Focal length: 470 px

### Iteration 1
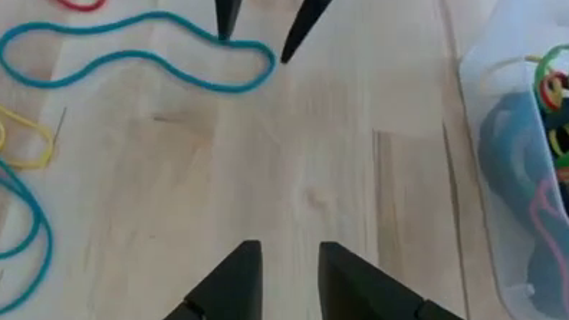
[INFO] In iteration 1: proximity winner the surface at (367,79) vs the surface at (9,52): the surface at (9,52)
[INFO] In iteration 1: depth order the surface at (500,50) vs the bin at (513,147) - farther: the surface at (500,50)

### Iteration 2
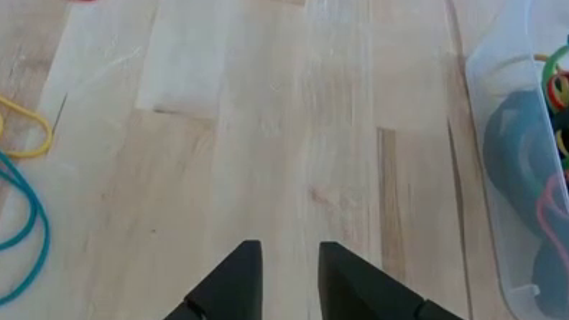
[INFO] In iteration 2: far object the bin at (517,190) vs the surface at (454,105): the surface at (454,105)
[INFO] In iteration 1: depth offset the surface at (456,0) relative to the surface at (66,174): 12 cm

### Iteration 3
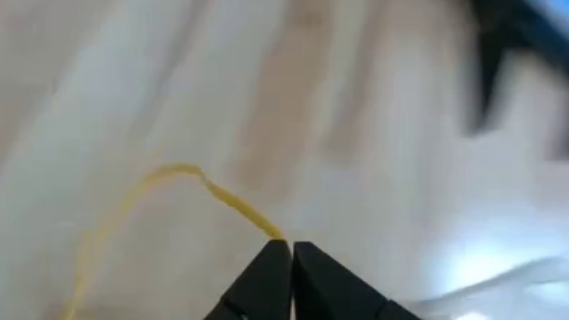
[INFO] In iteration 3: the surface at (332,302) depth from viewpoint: 8 cm
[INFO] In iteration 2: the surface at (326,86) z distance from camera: 27 cm
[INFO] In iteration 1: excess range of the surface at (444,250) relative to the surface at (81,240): 4 cm
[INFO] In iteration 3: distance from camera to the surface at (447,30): 44 cm
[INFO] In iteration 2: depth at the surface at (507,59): 28 cm
